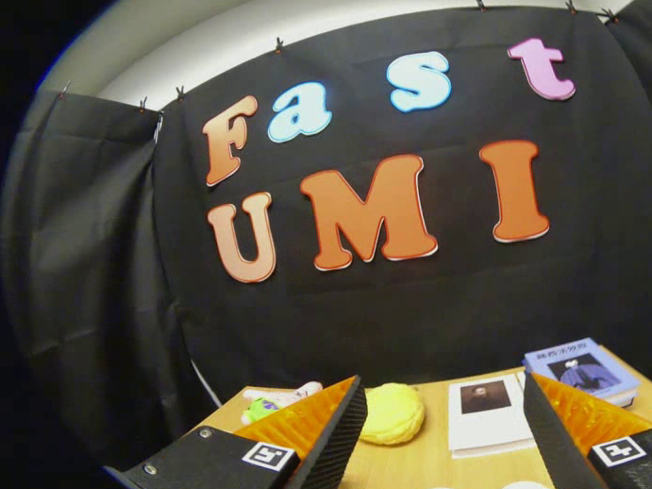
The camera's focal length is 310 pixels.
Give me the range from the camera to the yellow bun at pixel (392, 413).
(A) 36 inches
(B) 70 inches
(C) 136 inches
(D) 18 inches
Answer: (D)
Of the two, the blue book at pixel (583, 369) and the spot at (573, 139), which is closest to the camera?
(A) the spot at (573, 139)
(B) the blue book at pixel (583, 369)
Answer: (B)
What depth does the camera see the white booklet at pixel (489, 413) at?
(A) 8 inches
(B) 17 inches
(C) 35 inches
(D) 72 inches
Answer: (B)
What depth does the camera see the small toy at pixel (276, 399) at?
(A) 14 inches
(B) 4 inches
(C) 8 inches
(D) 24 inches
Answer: (D)
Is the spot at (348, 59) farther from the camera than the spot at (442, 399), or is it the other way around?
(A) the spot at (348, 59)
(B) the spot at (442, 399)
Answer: (A)
